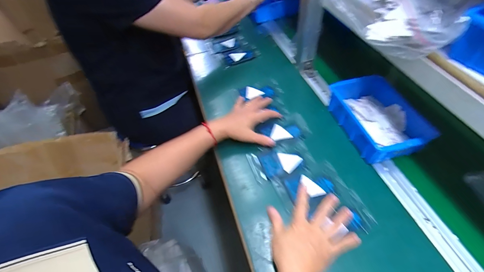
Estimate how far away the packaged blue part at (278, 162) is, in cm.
52.9
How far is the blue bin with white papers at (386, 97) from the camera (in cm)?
55.1
